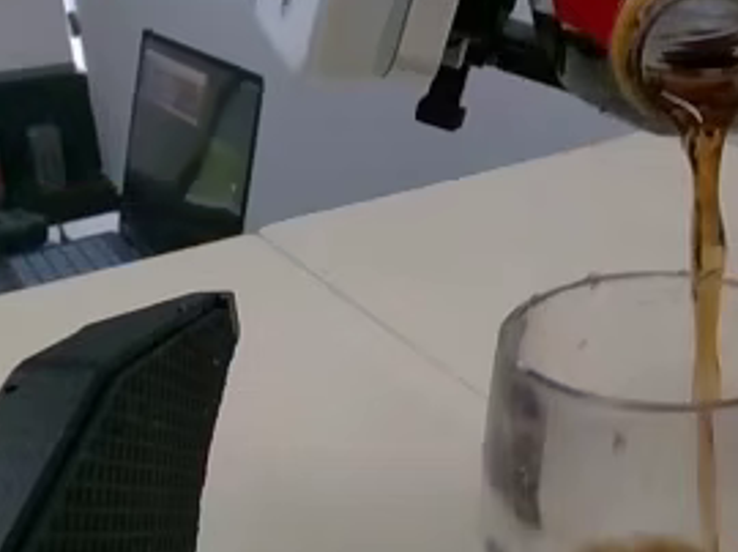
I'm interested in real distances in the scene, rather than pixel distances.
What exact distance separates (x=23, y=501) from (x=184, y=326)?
0.083 ft

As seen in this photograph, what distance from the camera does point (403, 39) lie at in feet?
0.730

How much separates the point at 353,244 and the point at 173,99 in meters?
0.348

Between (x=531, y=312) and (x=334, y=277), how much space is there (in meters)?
0.433

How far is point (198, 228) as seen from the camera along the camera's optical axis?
952 mm

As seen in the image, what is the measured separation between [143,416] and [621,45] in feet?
0.473

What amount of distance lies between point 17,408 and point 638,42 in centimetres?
15.0

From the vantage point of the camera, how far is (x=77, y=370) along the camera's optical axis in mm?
78

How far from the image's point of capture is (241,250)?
27.54 inches

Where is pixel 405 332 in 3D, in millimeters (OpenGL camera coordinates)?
(20, -29, -571)

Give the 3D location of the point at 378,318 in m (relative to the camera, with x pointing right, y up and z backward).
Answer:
(0.006, -0.023, -0.589)

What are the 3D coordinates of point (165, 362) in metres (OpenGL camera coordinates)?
(-0.015, -0.006, -0.084)

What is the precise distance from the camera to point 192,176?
37.64 inches

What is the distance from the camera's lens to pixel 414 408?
1.620 feet

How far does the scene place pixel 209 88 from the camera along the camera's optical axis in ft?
3.070

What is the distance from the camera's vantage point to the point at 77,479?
0.070m

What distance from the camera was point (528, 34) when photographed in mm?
232
